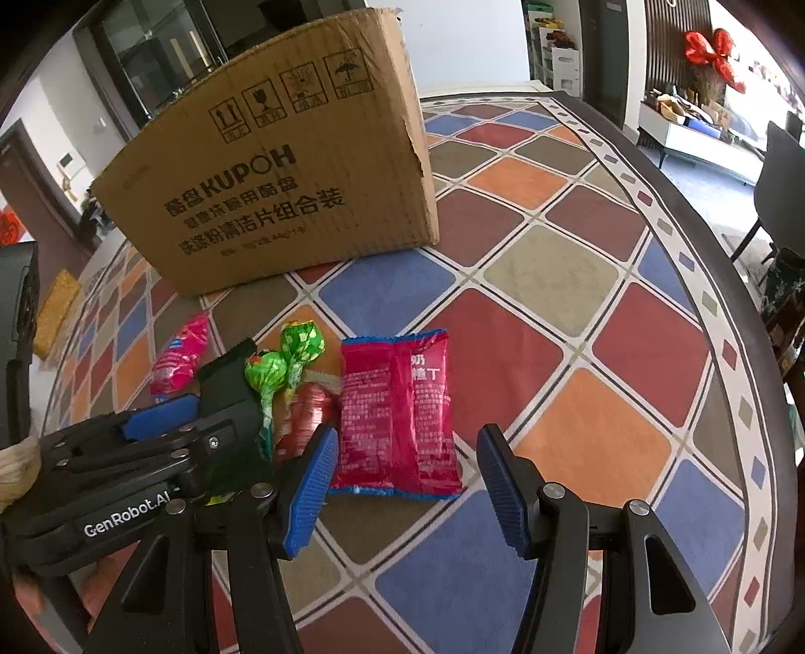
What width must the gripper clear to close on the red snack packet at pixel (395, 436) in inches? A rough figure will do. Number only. 2
